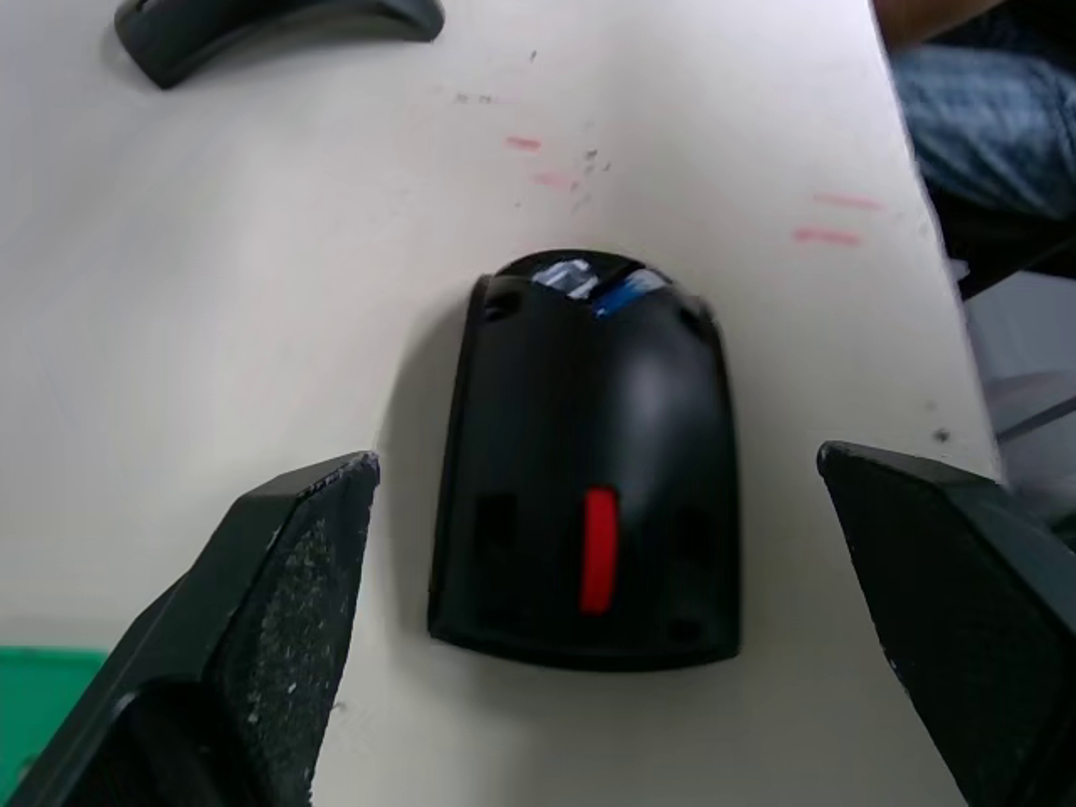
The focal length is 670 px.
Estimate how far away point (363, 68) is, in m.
0.225
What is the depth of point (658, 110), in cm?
22.8
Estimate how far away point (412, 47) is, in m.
0.236
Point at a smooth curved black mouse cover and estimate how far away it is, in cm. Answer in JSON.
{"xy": [589, 550], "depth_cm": 11.0}
